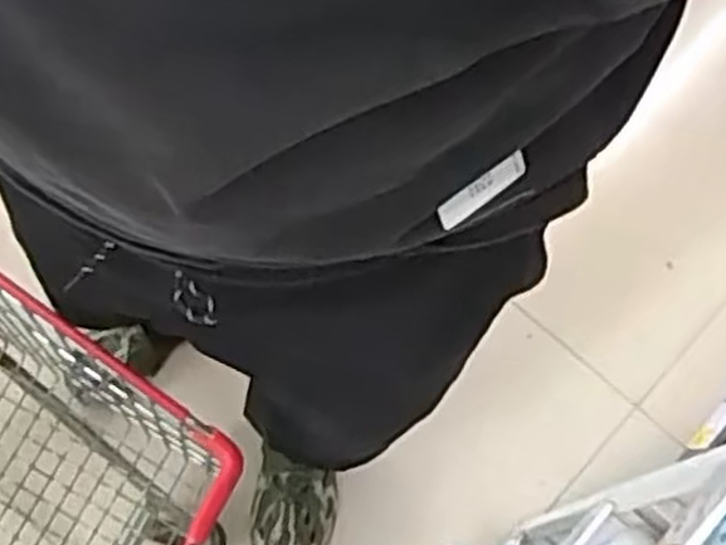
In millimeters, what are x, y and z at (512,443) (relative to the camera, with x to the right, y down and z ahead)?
(230, 269, 1460)

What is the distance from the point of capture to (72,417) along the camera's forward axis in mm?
976

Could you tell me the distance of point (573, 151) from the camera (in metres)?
0.463

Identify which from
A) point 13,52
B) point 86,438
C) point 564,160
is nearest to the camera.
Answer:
point 13,52

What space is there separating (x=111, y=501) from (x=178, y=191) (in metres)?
0.694

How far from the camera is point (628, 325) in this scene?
1.518 metres

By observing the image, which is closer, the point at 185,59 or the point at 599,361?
the point at 185,59

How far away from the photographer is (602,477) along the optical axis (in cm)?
144.8

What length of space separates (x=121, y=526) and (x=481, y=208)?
2.151 feet

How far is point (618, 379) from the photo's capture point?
149.7 centimetres

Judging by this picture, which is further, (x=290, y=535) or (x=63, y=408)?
(x=290, y=535)

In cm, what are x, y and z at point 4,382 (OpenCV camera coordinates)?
(-40.6, 12.4, 99.1)

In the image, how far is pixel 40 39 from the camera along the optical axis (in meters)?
0.302

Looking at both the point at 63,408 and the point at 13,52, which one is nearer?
the point at 13,52

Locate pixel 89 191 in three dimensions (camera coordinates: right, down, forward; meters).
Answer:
(-0.112, -0.033, 0.364)

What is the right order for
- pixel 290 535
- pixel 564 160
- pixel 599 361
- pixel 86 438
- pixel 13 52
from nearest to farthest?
1. pixel 13 52
2. pixel 564 160
3. pixel 86 438
4. pixel 290 535
5. pixel 599 361

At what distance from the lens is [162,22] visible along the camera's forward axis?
30.0cm

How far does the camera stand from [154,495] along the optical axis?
94.8 cm

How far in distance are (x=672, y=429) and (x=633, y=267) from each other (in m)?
0.264

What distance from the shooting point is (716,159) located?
1549mm

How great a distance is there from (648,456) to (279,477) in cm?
57.7

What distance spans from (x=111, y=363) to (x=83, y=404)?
274 mm

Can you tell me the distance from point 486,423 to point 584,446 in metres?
0.152
